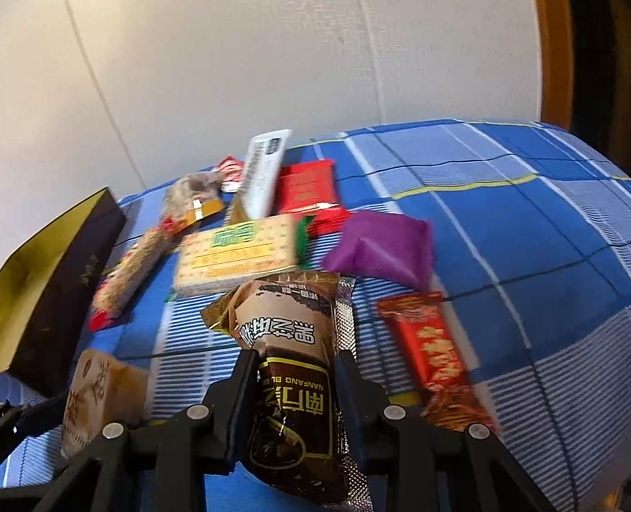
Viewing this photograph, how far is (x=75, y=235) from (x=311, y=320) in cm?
24.7

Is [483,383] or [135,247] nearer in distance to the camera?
[483,383]

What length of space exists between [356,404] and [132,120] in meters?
0.455

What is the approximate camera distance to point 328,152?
31.5 centimetres

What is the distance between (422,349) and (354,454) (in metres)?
0.062

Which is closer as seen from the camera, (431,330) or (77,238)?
(431,330)

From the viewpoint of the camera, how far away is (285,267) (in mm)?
163

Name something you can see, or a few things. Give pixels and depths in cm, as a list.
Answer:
- red candy bar (436, 358): 10.5 cm
- pastry packet (101, 391): 10.2 cm

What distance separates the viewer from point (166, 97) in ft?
1.058

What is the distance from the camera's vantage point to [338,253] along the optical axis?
16.2cm

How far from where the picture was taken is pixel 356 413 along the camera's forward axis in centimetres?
7.1

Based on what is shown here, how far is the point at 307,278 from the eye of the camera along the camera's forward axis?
139mm

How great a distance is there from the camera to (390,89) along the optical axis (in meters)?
0.366

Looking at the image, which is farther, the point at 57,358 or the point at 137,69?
the point at 137,69

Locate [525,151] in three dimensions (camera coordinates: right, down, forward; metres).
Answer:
(0.254, -0.132, 0.261)

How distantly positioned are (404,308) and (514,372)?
0.067 metres

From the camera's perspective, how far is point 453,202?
0.207 m

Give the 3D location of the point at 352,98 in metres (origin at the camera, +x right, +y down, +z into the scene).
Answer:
(0.057, -0.231, 0.371)
